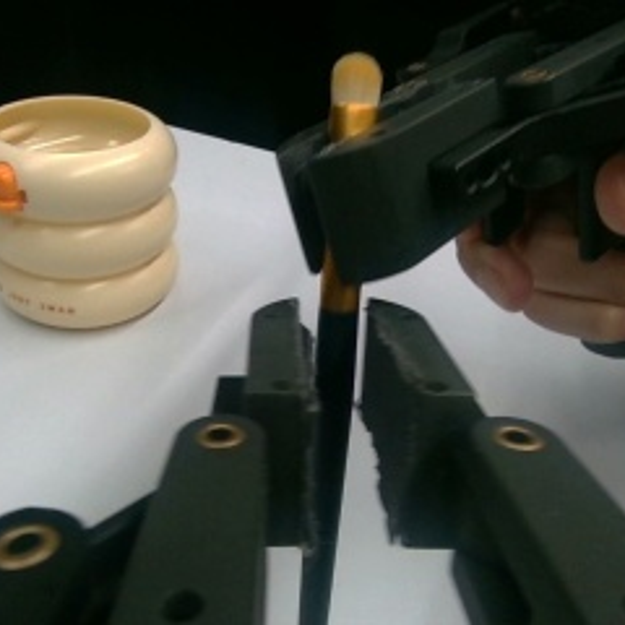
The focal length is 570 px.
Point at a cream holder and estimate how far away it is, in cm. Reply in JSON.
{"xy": [66, 154], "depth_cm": 24.7}
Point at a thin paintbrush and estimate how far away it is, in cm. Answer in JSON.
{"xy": [358, 76], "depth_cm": 9.3}
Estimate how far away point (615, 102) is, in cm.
10.3
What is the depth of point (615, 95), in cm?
10.4
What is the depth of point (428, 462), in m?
0.071
